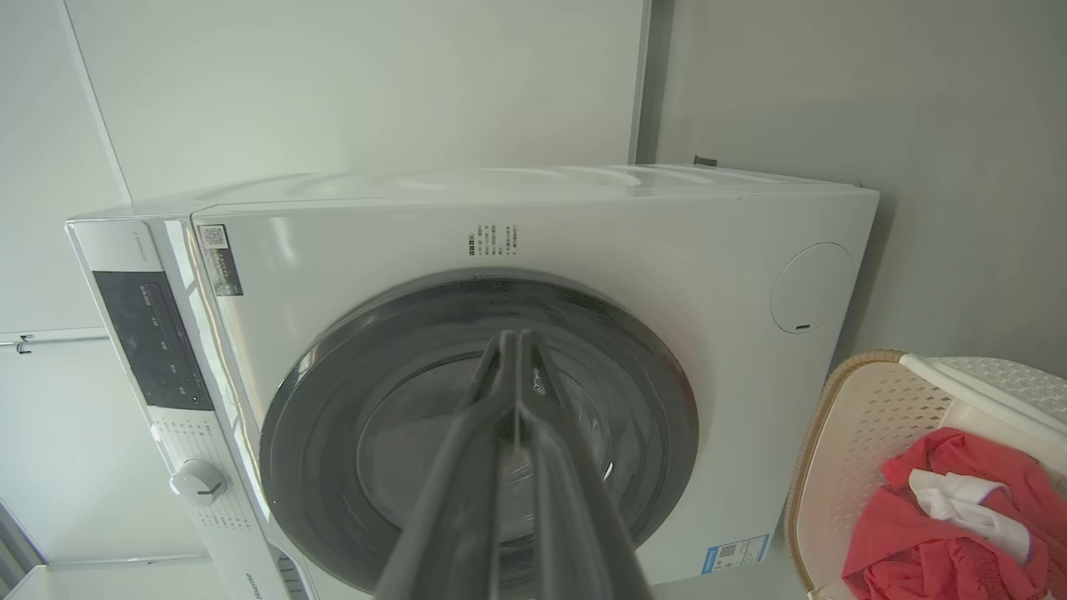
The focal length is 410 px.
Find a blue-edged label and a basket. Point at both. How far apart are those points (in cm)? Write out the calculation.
Blue-edged label: at (743, 552), depth: about 63.9 cm
Basket: at (898, 394), depth: about 40.4 cm
Gap across the image: about 28.6 cm
Depth gap = 63.9 - 40.4 = 23.5 cm
Total distance = sqrt(gap across the image^2 + depth gap^2) = sqrt(28.6^2 + 23.5^2) = 37.0 cm
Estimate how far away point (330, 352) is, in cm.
40.4
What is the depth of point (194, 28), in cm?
75.5
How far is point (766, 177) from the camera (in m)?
0.532
